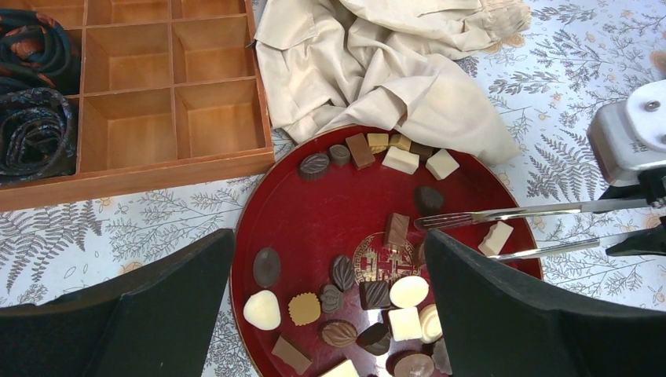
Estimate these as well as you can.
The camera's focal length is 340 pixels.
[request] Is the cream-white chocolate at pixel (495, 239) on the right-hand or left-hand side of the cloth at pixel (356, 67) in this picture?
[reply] Right
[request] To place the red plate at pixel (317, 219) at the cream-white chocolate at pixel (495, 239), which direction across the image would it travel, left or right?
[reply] Right
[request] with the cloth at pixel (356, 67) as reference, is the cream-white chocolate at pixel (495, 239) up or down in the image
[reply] Down
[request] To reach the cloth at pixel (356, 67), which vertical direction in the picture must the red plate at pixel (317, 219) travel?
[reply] Up
